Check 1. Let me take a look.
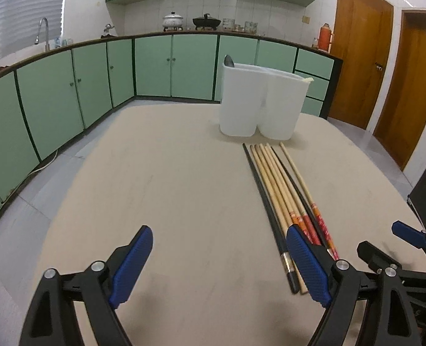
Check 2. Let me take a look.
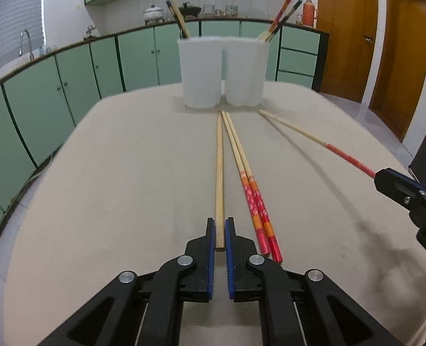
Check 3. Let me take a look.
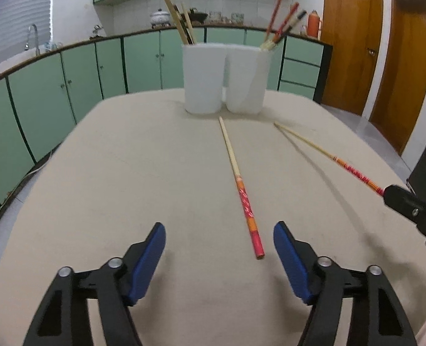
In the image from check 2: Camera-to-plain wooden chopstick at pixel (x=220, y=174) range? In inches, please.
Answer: 7.5
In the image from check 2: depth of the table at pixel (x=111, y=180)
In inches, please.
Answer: 7.6
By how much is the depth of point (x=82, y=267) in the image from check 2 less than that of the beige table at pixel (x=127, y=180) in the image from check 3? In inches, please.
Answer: 3.0
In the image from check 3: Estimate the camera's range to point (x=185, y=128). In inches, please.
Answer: 11.1
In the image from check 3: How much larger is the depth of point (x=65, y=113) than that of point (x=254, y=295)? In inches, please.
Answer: 38.3
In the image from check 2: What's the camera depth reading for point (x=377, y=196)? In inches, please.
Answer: 6.4
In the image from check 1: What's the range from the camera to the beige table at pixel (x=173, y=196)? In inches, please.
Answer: 8.5
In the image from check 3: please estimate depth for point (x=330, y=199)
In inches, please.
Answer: 7.0
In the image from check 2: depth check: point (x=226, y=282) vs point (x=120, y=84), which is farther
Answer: point (x=120, y=84)
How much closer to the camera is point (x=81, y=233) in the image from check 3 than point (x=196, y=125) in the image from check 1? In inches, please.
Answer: 8.7
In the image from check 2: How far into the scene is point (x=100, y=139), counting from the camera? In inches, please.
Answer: 10.2
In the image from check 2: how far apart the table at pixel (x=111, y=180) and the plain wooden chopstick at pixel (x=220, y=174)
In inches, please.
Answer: 4.8
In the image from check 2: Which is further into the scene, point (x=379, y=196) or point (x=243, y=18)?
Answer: point (x=243, y=18)
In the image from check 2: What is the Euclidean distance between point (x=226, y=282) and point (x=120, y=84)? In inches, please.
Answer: 88.3
